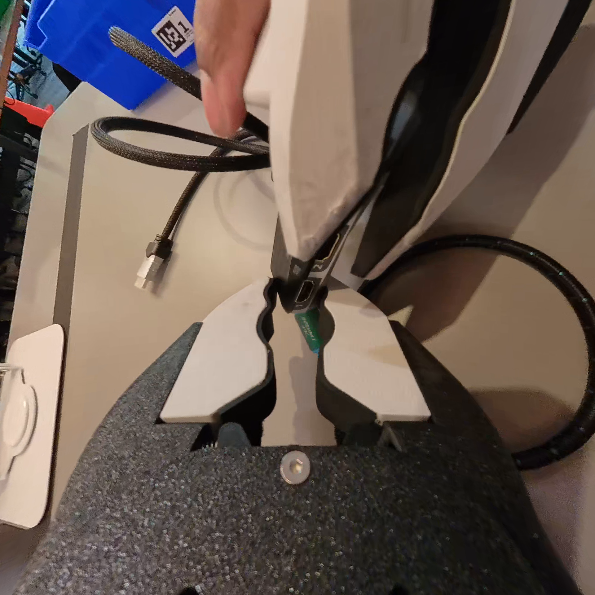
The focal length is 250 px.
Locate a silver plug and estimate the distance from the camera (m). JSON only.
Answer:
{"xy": [151, 267], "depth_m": 0.248}

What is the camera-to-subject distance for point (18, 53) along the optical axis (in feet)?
11.811

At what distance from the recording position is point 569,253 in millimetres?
119

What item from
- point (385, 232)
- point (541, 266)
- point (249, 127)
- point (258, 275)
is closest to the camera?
point (385, 232)

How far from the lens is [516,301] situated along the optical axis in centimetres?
12.5

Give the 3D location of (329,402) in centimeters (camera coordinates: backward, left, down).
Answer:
(-7.2, -0.9, 3.0)

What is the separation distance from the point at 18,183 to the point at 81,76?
4.317 metres

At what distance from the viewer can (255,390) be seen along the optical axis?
0.069 metres

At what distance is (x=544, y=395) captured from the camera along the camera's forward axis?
11.5cm

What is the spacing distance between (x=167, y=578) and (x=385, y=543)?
0.034 m

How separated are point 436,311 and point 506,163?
0.090m

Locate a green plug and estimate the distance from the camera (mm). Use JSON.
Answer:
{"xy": [307, 331], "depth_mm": 140}

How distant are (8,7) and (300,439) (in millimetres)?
3017

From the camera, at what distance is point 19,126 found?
4.740 ft

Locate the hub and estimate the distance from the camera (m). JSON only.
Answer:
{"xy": [289, 273], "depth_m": 0.104}

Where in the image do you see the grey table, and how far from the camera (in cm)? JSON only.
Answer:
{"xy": [129, 209], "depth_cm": 30.9}

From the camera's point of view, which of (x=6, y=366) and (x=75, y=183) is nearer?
(x=6, y=366)

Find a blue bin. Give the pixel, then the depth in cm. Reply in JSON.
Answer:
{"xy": [96, 48], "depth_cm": 27.4}

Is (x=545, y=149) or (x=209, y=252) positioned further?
(x=209, y=252)

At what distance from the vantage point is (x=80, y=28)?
0.836ft

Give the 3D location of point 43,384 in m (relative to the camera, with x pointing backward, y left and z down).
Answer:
(-0.316, 0.321, 0.111)

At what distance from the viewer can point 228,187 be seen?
0.236m
